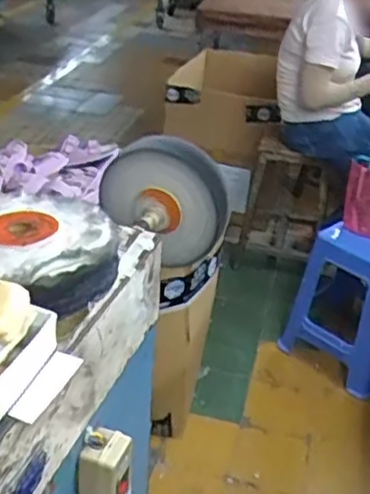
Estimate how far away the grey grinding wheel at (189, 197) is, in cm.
113.9
